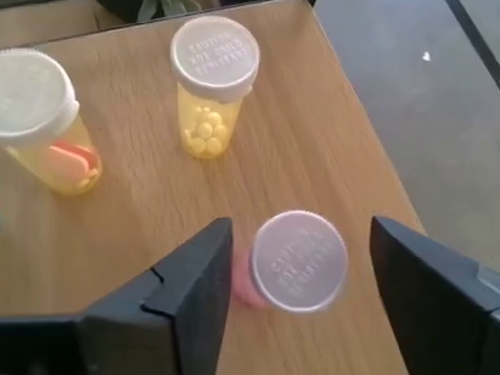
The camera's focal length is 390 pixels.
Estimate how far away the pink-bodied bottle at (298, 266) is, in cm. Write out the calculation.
Physical size ≈ 2.6 cm
Endpoints: (298, 211), (298, 312)
Size in the image = 312 - 211 = 101 px
Distance = focal length * physical size / size in the image = 390 * 2.6 / 101 = 10.0 cm
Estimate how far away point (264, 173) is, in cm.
17.2
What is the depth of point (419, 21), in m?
1.606
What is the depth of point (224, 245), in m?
0.088
